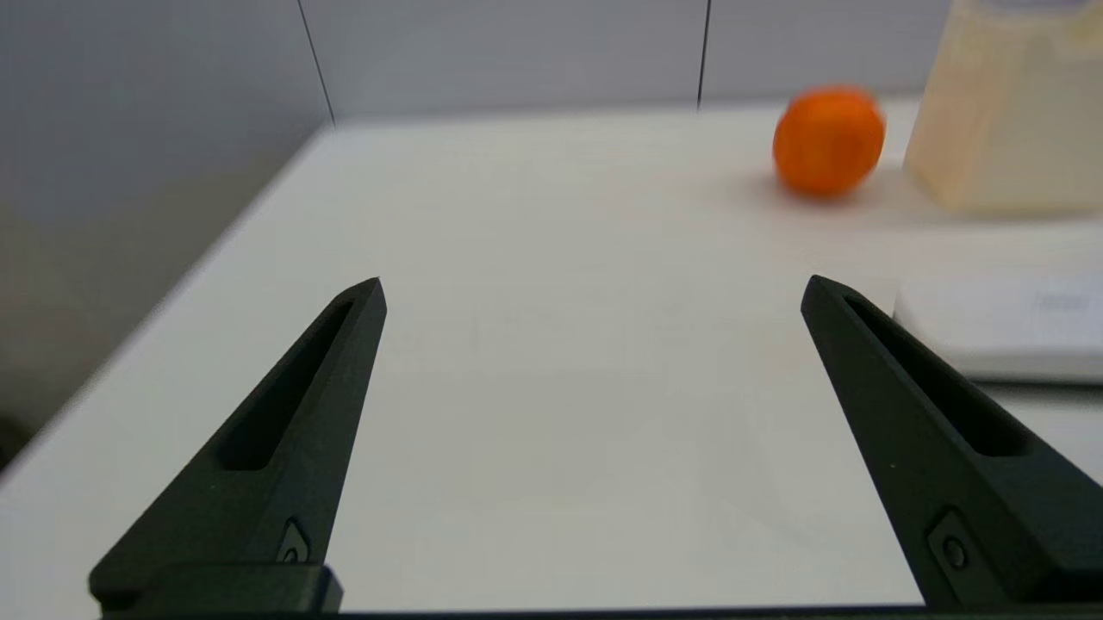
[INFO] camera-to-orange distance (inches): 15.4
[INFO] required jaw opening for the orange (inches): 2.9
